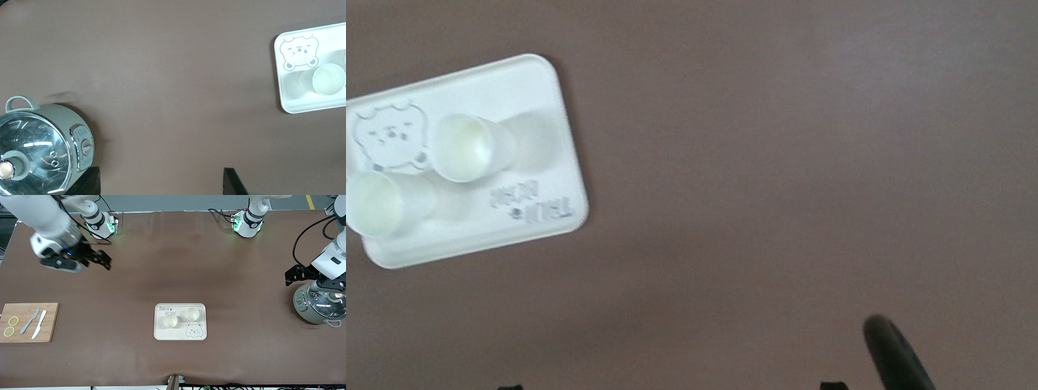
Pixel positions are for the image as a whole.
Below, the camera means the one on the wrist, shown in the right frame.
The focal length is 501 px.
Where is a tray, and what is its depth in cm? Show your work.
Pixel: (548, 117)
Edges: (433, 78), (474, 252)
Apparent span = √((474 − 433)² + (252 − 78)²) = 179 px
Actual span ≈ 22.4 cm
Depth = focal length × actual span / apparent span = 501 × 22.4 / 179 = 62.7 cm
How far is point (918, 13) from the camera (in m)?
0.553
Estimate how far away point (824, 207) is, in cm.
59.1
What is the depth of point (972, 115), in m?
0.560
